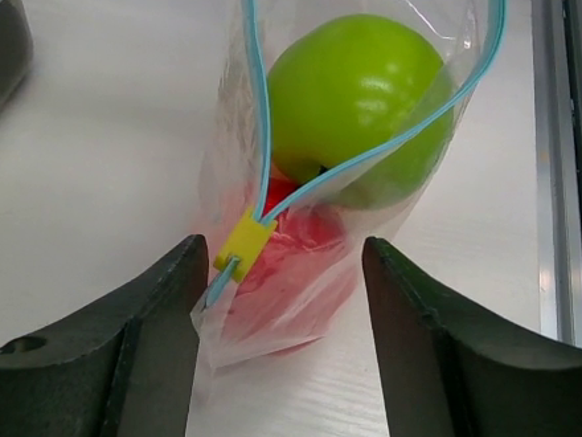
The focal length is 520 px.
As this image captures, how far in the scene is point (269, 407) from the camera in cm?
25.9

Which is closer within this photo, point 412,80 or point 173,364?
point 173,364

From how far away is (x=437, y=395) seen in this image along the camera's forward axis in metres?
0.075

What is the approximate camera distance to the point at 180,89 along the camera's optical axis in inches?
14.15

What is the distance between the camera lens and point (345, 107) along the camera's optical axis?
188 millimetres

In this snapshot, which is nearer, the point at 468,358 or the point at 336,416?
the point at 468,358

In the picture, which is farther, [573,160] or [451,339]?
[573,160]

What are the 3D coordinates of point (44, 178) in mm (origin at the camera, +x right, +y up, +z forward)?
(-153, 25, 320)

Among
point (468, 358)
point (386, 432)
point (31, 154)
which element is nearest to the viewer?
point (468, 358)

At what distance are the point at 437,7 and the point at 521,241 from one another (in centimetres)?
15.6

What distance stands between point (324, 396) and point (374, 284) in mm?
152

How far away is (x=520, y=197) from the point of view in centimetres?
32.4

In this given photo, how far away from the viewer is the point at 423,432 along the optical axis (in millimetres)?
82

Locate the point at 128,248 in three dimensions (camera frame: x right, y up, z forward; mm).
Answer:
(-93, -17, 298)

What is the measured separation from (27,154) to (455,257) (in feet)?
0.899

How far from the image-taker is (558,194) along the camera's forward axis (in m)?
0.333

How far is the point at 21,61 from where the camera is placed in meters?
0.340

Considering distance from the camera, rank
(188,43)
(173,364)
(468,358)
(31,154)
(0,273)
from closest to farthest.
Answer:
(468,358) → (173,364) → (0,273) → (31,154) → (188,43)

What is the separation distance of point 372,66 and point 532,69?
254 mm

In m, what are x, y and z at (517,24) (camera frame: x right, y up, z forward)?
(0.186, 0.159, 0.408)

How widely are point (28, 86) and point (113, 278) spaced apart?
0.166 meters

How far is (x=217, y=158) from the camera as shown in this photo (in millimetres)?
323

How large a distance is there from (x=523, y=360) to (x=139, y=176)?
0.289 metres
